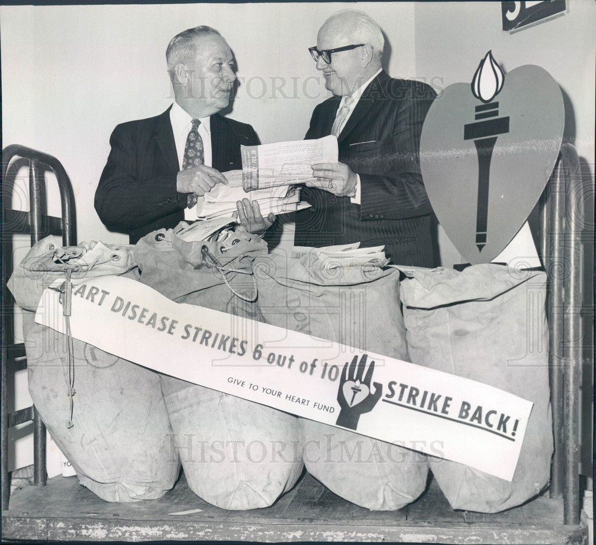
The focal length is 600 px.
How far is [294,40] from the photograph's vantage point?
199 centimetres

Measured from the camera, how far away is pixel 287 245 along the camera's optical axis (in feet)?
6.81

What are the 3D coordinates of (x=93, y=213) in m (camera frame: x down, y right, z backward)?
(-0.21, -0.72, -2.11)

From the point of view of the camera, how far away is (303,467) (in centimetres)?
195

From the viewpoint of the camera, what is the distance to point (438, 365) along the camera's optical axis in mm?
1691

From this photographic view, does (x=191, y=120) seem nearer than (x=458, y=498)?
No

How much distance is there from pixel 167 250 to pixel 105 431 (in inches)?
22.0

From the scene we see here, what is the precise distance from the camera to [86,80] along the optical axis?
6.70ft

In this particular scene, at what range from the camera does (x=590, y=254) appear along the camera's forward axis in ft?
6.37

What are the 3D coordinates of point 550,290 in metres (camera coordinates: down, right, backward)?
(0.05, 0.73, -1.73)

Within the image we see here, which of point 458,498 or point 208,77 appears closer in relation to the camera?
point 458,498

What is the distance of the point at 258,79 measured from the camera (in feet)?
6.62

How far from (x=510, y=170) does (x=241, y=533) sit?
4.29 feet

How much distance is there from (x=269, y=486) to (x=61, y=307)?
2.66 ft

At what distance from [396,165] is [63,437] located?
51.8 inches

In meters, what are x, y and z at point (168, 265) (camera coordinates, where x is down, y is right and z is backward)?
(-0.02, -0.39, -1.79)

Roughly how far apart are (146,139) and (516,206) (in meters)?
1.23

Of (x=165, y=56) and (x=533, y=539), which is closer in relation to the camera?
(x=533, y=539)

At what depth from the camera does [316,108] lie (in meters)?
2.02

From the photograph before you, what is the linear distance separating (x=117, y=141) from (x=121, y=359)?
0.77 m

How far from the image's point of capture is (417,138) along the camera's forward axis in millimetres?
1911
